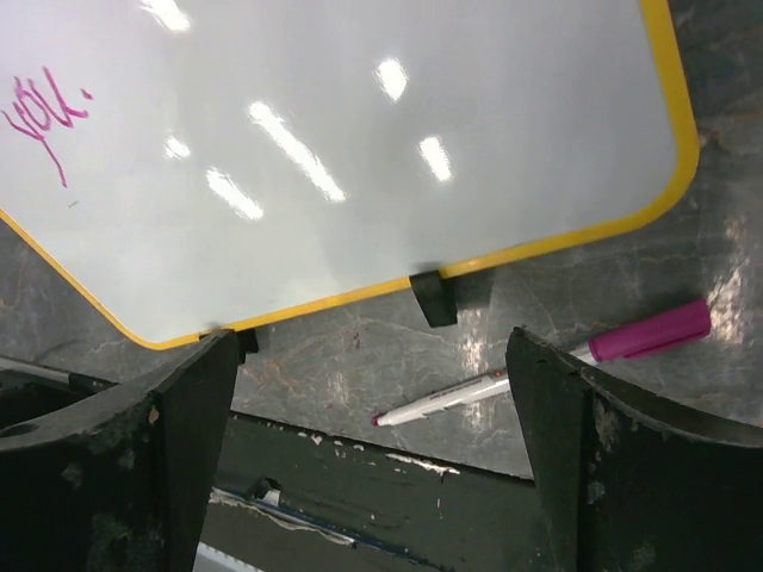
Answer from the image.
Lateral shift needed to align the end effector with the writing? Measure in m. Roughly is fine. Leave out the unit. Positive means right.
-0.16
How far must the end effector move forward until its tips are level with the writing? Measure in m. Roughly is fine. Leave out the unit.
0.12
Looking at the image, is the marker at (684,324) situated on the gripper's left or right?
right
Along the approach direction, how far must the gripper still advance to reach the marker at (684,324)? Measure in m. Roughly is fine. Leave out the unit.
0.02
